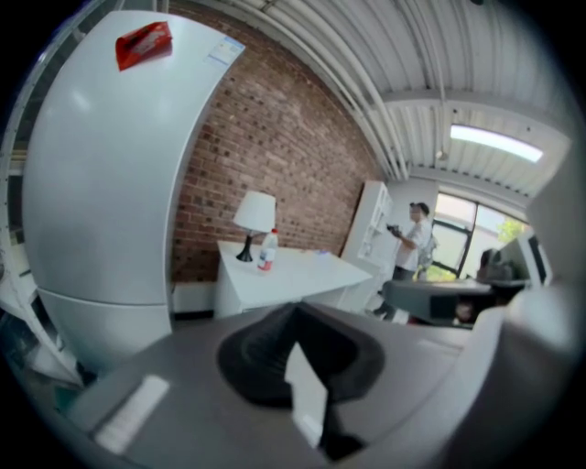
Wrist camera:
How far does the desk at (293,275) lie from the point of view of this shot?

71.4 centimeters.

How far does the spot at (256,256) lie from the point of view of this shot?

81.9 centimeters.

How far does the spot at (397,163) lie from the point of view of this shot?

225.5 centimeters.

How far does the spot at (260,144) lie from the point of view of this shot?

87.8 centimeters.

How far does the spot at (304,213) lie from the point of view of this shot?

136.2 centimeters.

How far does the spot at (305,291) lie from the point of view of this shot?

58.5 centimeters.

